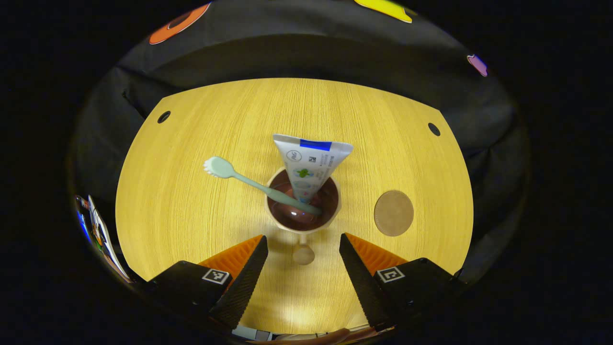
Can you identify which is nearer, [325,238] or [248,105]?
[325,238]

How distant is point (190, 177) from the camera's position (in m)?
0.267

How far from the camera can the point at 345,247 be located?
13.6 cm

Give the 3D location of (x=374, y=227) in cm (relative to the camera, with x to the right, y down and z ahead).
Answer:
(13.3, 10.9, 25.8)

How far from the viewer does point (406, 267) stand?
0.220ft

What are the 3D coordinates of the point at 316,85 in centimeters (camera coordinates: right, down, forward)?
(3.5, -30.8, 37.4)

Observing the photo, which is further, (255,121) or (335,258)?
(255,121)

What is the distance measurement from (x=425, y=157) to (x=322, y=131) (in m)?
0.293

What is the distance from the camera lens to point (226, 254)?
0.329 feet

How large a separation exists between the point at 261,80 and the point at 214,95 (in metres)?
0.156

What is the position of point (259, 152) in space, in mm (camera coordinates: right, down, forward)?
(-91, -58, 296)

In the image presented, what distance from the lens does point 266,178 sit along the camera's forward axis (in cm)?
28.0

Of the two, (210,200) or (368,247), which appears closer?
(368,247)

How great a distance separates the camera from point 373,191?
279 mm

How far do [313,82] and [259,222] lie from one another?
1.457 feet

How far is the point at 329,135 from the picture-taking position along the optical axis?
317 mm

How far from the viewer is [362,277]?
82mm

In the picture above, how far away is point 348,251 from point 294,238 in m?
0.140

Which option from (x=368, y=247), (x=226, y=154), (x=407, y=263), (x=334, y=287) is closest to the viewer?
(x=407, y=263)

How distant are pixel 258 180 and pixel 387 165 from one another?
27.1 cm

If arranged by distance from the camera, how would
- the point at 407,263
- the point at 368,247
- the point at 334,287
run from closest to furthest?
the point at 407,263 → the point at 368,247 → the point at 334,287

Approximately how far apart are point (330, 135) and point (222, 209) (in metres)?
0.278

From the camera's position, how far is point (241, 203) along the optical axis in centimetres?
26.1
